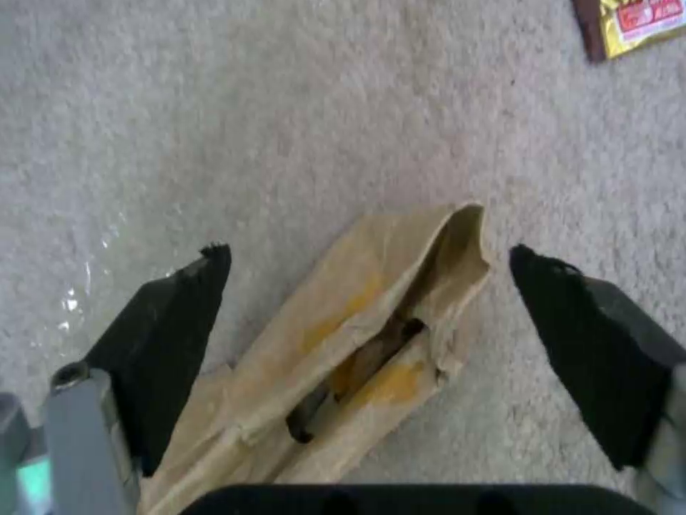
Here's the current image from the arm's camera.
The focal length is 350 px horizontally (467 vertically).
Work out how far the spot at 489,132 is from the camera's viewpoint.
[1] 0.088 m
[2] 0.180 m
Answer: [2] 0.180 m
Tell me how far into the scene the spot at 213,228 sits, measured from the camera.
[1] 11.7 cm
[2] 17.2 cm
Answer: [2] 17.2 cm
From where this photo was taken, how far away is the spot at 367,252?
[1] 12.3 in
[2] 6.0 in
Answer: [2] 6.0 in
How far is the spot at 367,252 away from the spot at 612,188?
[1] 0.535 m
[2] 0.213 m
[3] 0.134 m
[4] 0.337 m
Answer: [3] 0.134 m
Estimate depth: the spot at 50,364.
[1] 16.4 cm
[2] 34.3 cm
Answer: [1] 16.4 cm
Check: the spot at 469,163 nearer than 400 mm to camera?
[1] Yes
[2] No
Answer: [1] Yes
